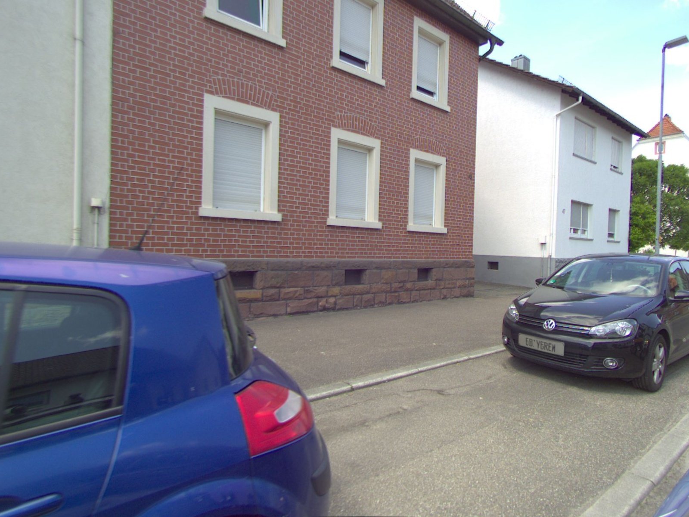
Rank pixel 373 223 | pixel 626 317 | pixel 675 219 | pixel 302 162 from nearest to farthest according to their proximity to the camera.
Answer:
pixel 626 317 < pixel 302 162 < pixel 373 223 < pixel 675 219

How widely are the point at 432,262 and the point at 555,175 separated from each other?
745cm

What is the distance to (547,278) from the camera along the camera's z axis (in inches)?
238

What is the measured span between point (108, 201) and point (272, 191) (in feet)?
8.38

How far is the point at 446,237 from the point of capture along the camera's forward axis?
10819 mm

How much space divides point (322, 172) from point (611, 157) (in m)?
15.3

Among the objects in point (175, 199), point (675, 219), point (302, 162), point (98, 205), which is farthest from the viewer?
point (675, 219)

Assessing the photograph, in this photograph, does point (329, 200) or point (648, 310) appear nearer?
point (648, 310)

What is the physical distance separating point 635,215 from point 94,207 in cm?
2234

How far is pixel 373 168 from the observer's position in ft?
30.0

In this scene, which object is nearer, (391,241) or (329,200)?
(329,200)

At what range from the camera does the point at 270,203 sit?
758cm

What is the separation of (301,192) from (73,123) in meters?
3.58

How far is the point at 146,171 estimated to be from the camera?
20.5 ft

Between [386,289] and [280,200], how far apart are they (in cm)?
315

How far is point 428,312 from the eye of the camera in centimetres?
863

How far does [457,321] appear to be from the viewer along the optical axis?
7.75 m

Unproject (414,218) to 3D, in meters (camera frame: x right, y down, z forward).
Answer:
(1.65, -0.90, 10.04)

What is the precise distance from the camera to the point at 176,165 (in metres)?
6.54

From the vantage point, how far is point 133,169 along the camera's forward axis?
20.1 ft

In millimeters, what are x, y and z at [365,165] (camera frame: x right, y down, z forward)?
(473, -1928, 9165)

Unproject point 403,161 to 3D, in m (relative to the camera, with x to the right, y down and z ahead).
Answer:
(1.36, -2.12, 9.65)
